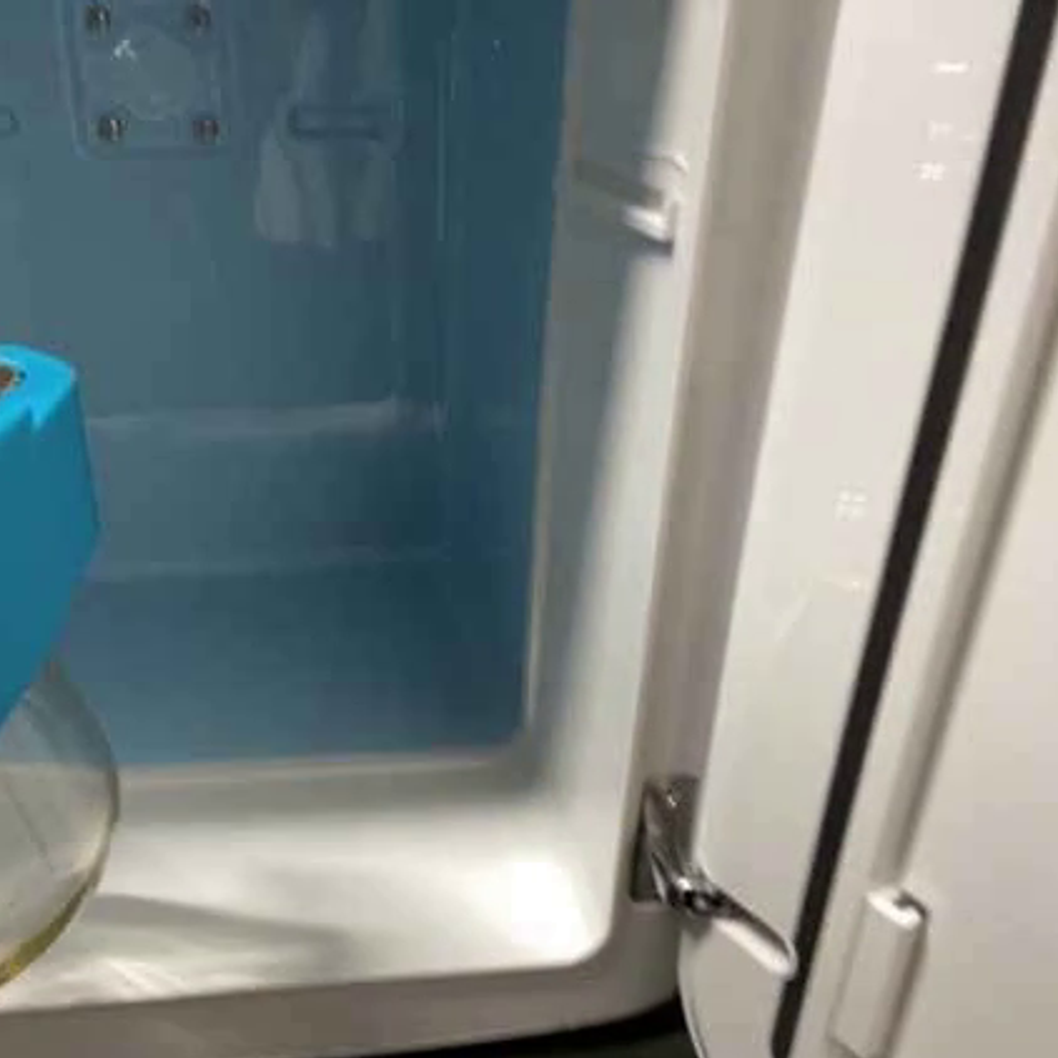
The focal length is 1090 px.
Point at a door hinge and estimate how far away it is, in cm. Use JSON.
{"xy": [673, 878], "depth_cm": 22.8}
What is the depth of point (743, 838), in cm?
21.2
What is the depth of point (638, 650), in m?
0.218
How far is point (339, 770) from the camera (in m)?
0.310
